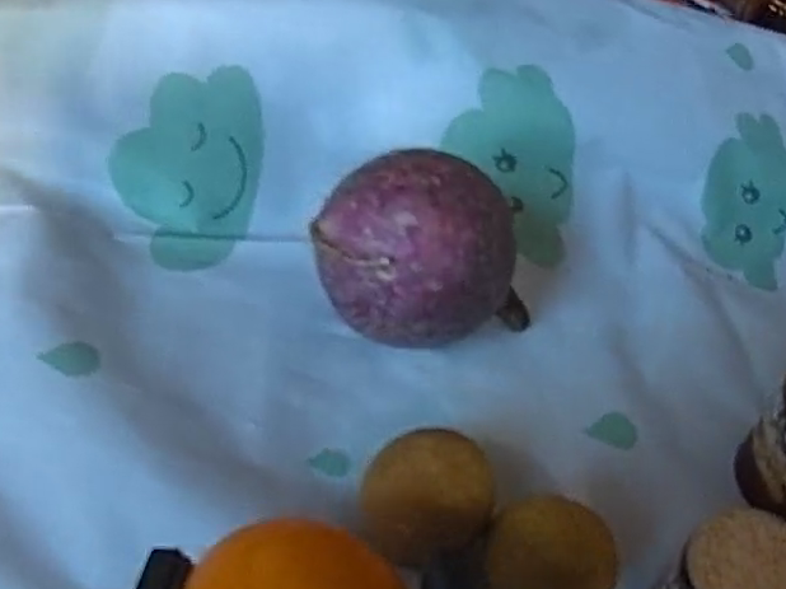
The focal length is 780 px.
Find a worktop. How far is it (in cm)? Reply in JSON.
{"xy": [75, 475], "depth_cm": 15.4}
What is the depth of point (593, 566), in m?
0.133
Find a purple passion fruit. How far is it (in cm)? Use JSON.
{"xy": [415, 248], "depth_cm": 16.4}
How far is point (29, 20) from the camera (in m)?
0.208
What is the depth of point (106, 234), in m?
0.212
